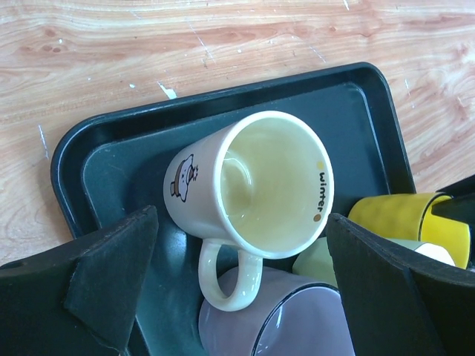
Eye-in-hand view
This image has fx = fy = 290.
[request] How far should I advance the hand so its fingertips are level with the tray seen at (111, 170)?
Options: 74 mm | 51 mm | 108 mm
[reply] 51 mm
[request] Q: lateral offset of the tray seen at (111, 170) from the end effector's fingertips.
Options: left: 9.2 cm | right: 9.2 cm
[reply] left: 9.2 cm
